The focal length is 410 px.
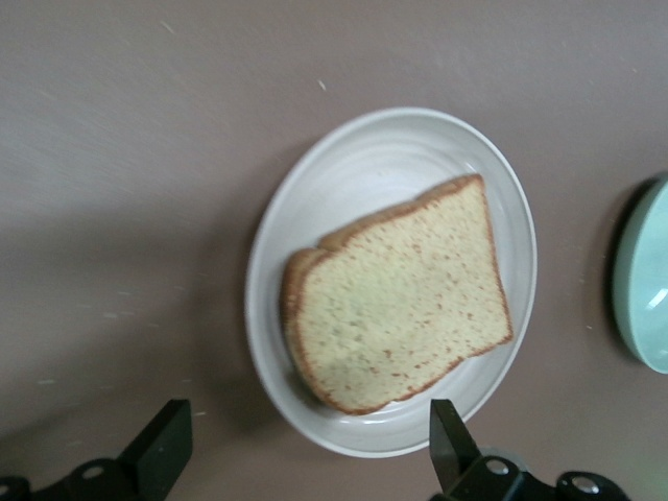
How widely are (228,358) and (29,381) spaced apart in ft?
0.281

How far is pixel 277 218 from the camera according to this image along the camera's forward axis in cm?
20.2

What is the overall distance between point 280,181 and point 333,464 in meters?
0.179

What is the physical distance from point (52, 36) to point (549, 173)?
324 mm

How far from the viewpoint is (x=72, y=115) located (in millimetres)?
170

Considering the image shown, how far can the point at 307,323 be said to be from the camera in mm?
218

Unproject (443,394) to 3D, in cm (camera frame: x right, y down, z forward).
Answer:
(7.1, 9.4, 27.1)

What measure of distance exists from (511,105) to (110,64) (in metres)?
0.254

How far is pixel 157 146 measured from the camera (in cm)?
18.7

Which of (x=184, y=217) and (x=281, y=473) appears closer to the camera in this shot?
(x=184, y=217)

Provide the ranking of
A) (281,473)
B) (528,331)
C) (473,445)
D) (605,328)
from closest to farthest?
(473,445) → (281,473) → (528,331) → (605,328)

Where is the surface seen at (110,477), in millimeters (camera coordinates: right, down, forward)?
(-57, 56, 101)

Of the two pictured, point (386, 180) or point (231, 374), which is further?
point (386, 180)

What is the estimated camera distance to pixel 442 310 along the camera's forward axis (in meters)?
0.262

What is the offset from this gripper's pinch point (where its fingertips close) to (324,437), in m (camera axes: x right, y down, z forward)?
(0.003, 0.041, 0.062)

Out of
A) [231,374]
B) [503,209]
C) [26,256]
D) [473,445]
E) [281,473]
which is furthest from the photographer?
[503,209]

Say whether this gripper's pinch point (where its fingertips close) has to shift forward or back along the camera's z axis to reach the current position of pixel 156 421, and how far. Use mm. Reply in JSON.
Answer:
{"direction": "back", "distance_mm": 33}

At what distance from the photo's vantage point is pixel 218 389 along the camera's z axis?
214mm

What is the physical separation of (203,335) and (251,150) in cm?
9.8

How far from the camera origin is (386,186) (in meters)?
0.239

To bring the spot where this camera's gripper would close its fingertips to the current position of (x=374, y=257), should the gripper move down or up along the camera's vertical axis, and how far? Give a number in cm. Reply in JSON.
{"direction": "up", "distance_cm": 6.1}

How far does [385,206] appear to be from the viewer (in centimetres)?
24.1

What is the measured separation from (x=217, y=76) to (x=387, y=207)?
0.378 feet

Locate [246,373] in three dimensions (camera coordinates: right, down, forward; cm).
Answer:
(-4.9, 6.5, 22.1)

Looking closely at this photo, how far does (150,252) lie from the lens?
7.51 inches

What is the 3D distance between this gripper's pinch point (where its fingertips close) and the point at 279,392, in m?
0.050

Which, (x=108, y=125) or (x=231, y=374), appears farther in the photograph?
(x=231, y=374)
